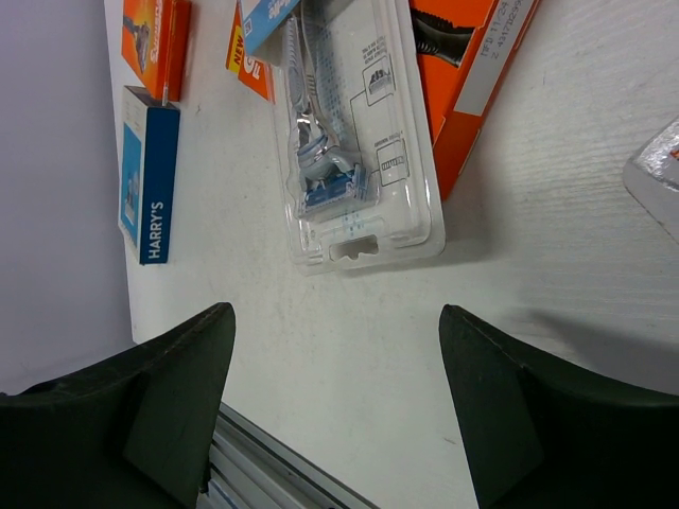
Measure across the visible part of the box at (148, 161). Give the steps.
True size: about 19.2 cm
Edges: (145, 263), (151, 98)
Size in pixels = sqrt((151 - 145)^2 + (263 - 98)^2) = 165 px
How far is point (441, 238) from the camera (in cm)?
15.1
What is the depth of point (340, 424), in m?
0.253
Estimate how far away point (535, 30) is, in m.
0.144
